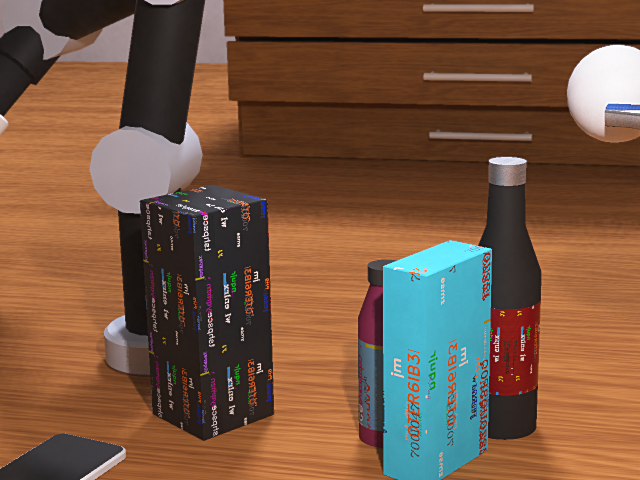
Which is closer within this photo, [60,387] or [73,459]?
[73,459]

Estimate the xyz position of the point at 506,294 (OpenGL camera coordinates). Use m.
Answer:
(0.150, -0.044, -0.977)

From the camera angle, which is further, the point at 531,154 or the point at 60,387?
the point at 531,154

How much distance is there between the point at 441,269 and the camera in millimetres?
896

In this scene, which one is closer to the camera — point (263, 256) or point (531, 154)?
point (263, 256)

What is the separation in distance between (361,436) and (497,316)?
153 millimetres

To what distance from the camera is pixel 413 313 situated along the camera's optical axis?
0.897 m

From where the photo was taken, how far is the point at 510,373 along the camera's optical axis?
0.995 meters

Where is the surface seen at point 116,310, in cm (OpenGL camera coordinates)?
(-22.6, -7.8, -134.5)

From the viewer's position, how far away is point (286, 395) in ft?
3.639

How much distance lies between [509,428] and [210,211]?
1.005 ft

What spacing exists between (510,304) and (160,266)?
0.291 meters

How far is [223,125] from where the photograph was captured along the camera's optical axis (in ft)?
7.900

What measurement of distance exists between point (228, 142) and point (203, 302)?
4.188 feet

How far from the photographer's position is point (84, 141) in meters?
2.277

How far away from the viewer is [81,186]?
6.311ft

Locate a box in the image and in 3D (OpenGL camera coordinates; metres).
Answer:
(208, 309), at (-0.091, -0.057, -0.994)

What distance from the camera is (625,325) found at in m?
1.270
